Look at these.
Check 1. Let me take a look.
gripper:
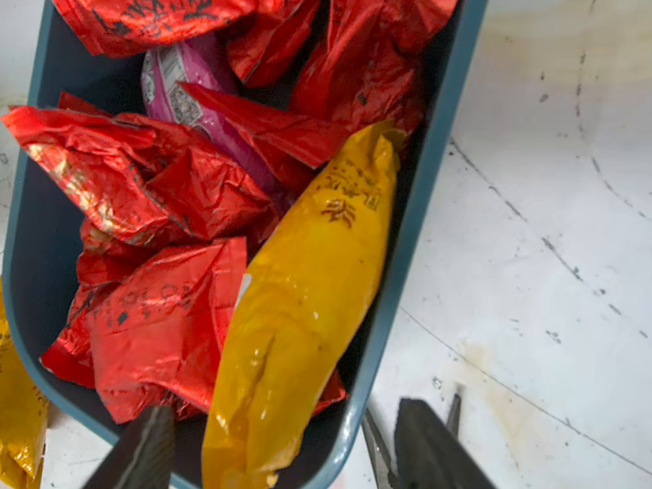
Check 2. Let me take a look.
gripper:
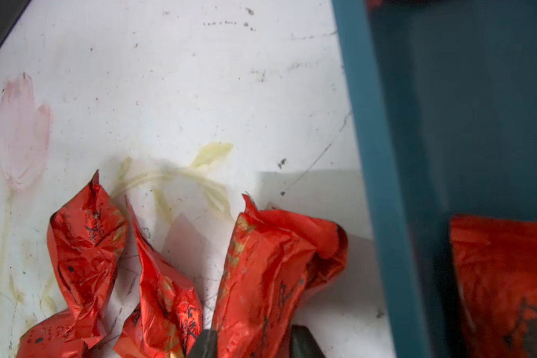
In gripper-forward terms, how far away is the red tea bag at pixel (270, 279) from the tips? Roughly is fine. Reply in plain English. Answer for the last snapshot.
The gripper's remaining advance to be level with the red tea bag at pixel (270, 279) is 1 cm.

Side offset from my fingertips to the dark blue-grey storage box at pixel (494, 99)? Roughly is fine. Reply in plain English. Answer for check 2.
I need to move sideways to line up with the dark blue-grey storage box at pixel (494, 99), and the move is 8 cm to the right.

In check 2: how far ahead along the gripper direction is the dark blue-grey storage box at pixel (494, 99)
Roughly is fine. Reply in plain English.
In the gripper's forward direction, the gap from the tips to the dark blue-grey storage box at pixel (494, 99) measures 3 cm.

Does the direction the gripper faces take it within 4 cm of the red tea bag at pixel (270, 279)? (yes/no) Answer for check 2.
Yes.

